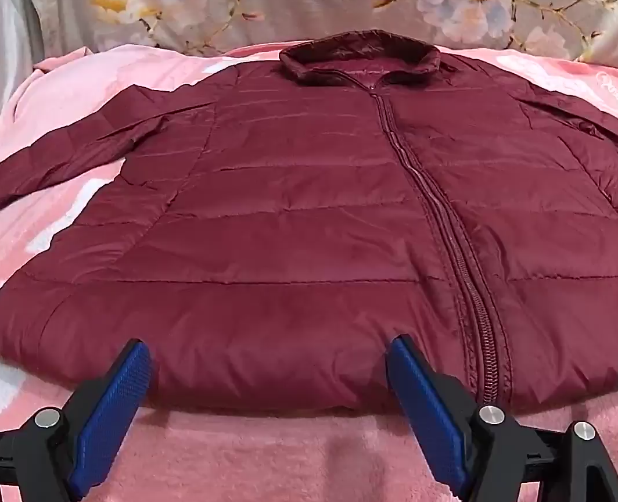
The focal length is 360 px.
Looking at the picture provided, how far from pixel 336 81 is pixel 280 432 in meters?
0.441

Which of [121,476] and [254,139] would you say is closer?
[121,476]

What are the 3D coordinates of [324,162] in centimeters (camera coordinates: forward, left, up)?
(25.5, -1.2, 6.3)

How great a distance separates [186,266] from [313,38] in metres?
0.646

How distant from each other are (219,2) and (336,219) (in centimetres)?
63.3

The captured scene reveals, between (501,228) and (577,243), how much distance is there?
0.165 ft

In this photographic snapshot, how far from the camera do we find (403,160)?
0.255 m

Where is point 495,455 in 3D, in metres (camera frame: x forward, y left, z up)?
(0.060, -0.041, -0.042)

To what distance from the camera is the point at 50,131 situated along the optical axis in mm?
414

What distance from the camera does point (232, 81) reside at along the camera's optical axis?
463 millimetres

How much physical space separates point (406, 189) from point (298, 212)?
0.067m

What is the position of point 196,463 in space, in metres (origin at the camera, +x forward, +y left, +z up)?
(0.113, 0.040, -0.080)

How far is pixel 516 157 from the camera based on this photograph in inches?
10.02

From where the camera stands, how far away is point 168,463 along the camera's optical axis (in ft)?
0.369

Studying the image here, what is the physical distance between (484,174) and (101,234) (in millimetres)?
260

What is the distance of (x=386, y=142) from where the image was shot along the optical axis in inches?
11.32

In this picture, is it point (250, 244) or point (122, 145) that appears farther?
point (122, 145)

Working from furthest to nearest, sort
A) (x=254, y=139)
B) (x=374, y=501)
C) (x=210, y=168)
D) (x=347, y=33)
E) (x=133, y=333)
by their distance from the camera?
(x=347, y=33), (x=254, y=139), (x=210, y=168), (x=133, y=333), (x=374, y=501)

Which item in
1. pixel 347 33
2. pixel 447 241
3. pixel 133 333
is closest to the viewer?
pixel 133 333

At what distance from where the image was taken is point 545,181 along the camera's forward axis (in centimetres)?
22.1

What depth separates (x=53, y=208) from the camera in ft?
0.880

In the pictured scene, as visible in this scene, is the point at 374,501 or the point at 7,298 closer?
the point at 374,501

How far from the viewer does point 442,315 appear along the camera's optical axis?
0.422 feet
